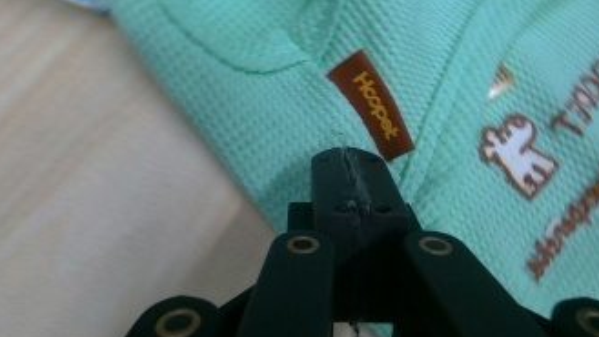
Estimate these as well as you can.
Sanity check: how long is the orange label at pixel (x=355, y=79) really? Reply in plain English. The estimated length of the orange label at pixel (x=355, y=79) is 2.8 centimeters.
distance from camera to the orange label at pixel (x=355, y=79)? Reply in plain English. From the lens, the orange label at pixel (x=355, y=79) is about 10.2 centimeters away.
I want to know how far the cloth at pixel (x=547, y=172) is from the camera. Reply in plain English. The range from the camera to the cloth at pixel (x=547, y=172) is 10.5 centimeters.
